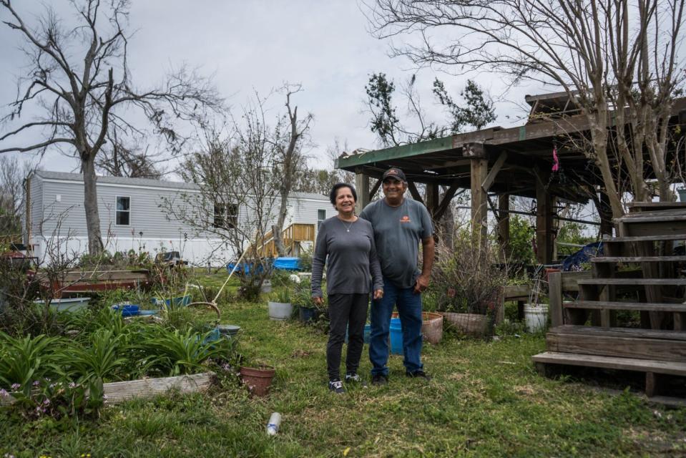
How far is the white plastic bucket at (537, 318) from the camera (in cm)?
620.7
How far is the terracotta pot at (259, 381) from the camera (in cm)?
381.4
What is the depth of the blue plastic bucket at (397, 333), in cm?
532.8
